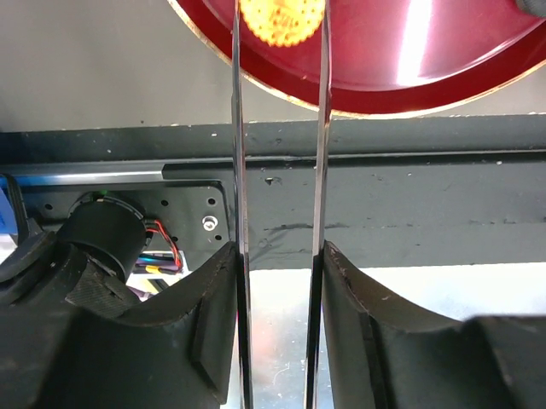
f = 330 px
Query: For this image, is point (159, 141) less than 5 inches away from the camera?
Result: nope
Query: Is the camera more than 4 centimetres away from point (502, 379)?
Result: nope
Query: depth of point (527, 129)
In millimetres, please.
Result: 265 millimetres
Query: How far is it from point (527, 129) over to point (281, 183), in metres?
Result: 0.203 metres
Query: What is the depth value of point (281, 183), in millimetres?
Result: 282 millimetres
